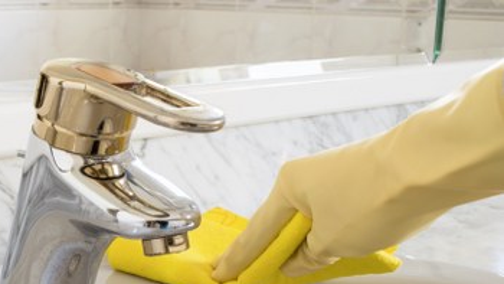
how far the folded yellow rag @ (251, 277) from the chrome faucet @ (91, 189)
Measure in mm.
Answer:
143
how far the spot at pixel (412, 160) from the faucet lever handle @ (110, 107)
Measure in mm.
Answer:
163
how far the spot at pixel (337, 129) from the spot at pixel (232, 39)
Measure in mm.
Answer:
113
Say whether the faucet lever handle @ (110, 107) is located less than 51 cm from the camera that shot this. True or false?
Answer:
False
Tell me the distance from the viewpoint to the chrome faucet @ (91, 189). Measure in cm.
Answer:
77
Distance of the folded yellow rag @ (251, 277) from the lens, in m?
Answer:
0.87
